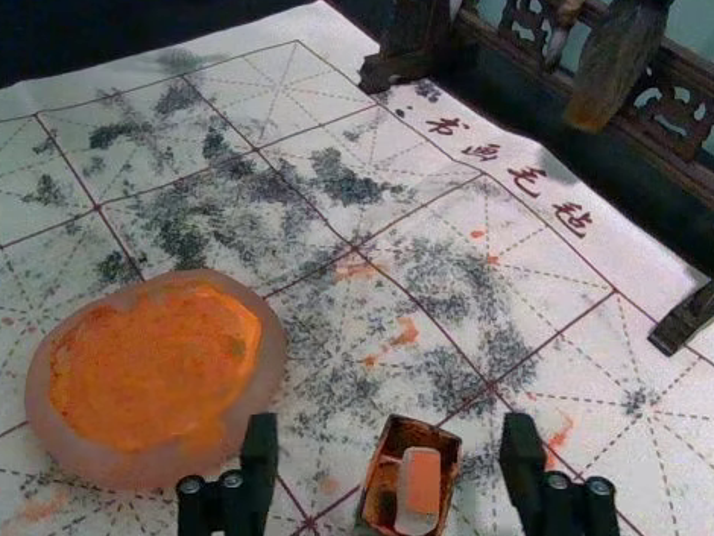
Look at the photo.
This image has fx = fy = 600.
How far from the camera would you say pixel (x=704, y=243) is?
roughly 34 centimetres
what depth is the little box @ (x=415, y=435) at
roughly 21 centimetres
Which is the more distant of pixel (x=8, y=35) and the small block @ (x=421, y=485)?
pixel (x=8, y=35)
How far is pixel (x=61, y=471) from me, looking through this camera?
roughly 23 centimetres
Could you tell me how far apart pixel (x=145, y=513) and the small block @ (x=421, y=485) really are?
roughly 12 centimetres
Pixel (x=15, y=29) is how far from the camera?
roughly 43 centimetres
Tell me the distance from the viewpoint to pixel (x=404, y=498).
roughly 16 centimetres
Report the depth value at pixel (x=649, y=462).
roughly 25 centimetres
